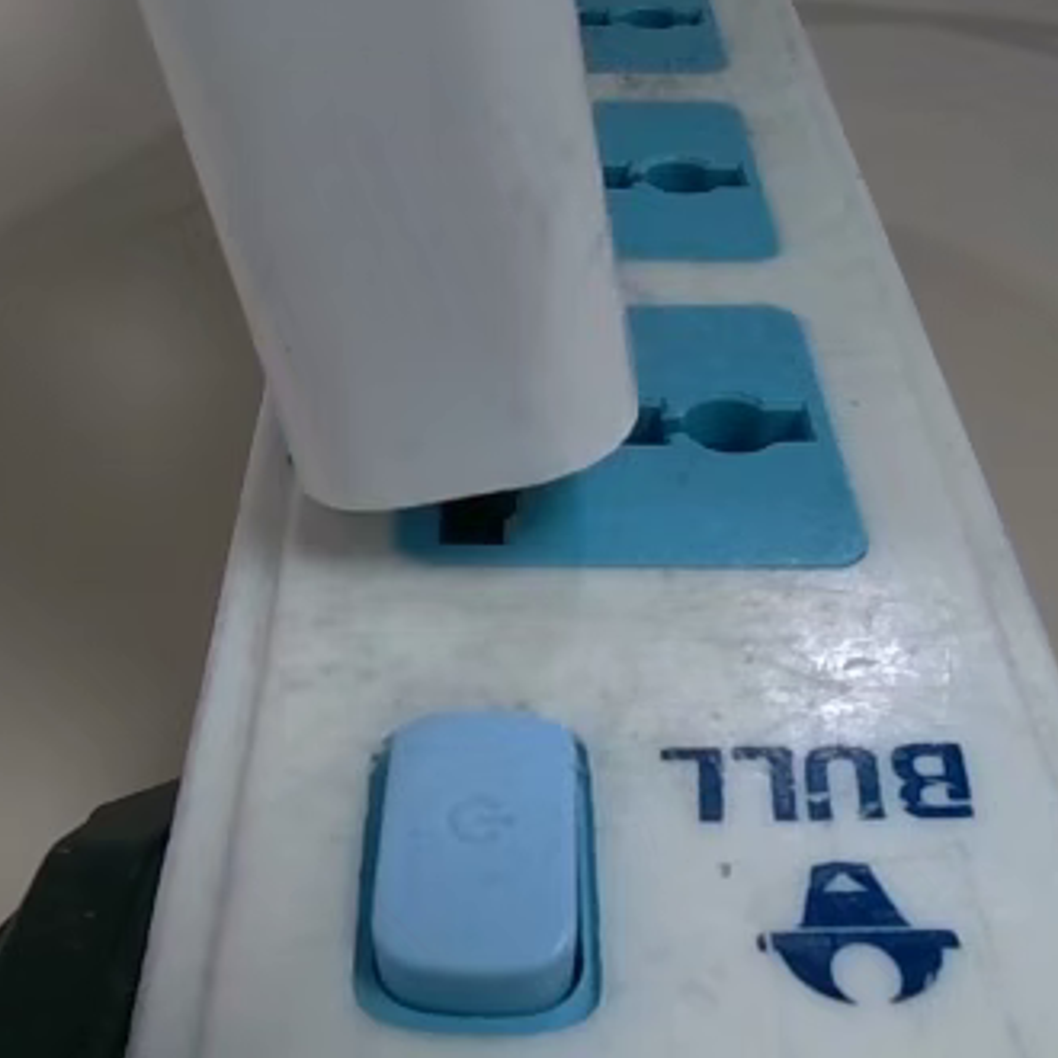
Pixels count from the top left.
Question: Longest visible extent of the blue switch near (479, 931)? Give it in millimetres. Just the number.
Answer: 18

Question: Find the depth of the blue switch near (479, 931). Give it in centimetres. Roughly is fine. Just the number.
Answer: 6

